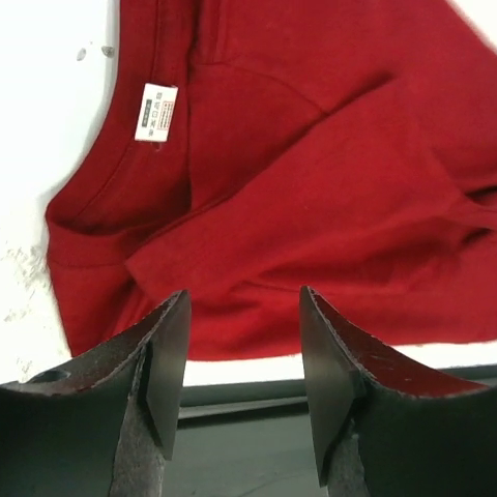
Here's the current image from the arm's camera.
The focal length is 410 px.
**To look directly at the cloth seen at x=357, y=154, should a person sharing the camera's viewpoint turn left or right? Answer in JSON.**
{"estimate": "right"}

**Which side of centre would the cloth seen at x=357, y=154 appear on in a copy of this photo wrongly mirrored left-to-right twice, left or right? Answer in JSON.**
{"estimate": "right"}

